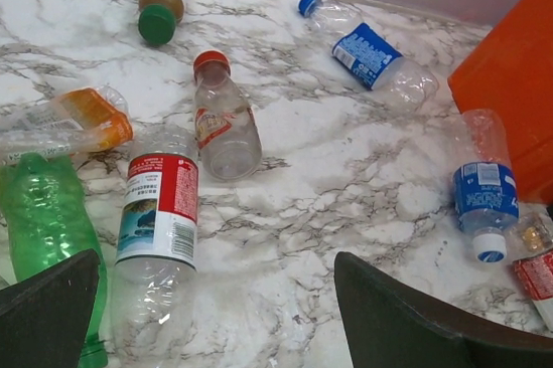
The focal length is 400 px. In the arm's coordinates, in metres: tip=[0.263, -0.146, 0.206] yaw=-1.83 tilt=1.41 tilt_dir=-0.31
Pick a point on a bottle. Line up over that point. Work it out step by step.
Bottle: at (229, 145)
Going straight down, the gripper lands at: (151, 347)
Offset right in the picture: about 0.046 m
Offset up in the picture: about 0.171 m
Picture right, in the arm's axes = (cos(yaw), sin(yaw)) = (cos(-1.83), sin(-1.83)) = (-0.256, -0.967)
Picture up, in the arm's axes = (-sin(yaw), cos(yaw)) = (0.967, -0.256)
Move = offset right * picture right + offset up * picture up = 0.046 * (-0.256, -0.967) + 0.171 * (0.967, -0.256) = (0.154, -0.088) m
Goal = tip + move = (0.263, -0.146) + (0.154, -0.088) = (0.417, -0.234) m
Distance to move = sqrt(0.154^2 + (-0.088)^2) = 0.177 m
Lined up before moving (within 0.02 m)? 0.177 >= 0.02, so no
